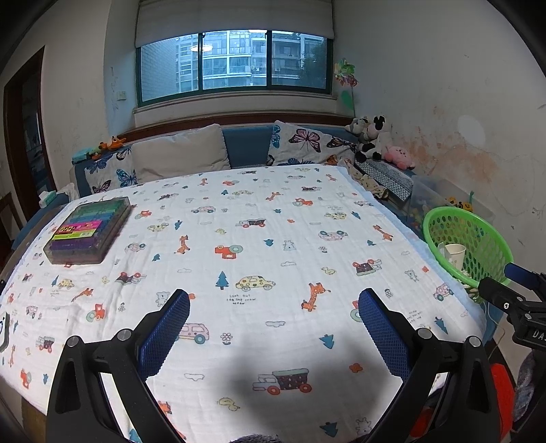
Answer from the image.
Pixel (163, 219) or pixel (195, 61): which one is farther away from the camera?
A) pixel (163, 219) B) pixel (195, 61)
B

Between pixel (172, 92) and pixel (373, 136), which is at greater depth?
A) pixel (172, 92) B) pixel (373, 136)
A

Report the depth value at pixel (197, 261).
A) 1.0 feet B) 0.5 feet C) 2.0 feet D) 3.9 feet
A

